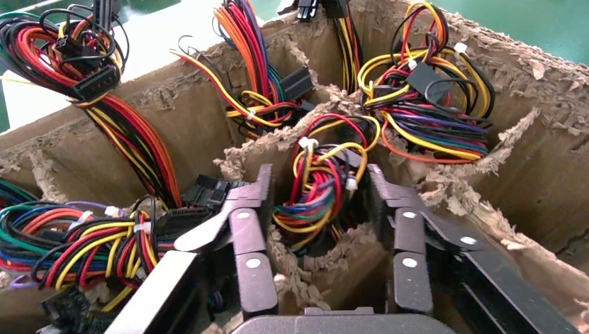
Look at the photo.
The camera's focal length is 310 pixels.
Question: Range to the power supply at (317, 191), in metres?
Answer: About 0.158 m.

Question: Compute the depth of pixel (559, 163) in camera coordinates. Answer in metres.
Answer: Roughly 0.190 m.

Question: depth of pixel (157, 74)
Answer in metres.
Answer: It's roughly 0.211 m from the lens.

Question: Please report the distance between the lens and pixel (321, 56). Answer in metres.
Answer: Around 0.266 m.

